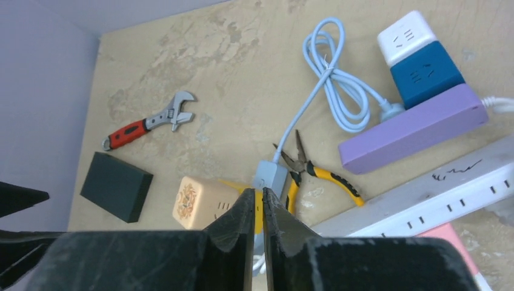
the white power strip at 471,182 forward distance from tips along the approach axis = 71 millimeters
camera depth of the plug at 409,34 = 316 millimeters
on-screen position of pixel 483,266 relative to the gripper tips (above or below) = below
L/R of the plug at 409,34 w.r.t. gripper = right
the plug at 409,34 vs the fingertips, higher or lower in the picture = higher
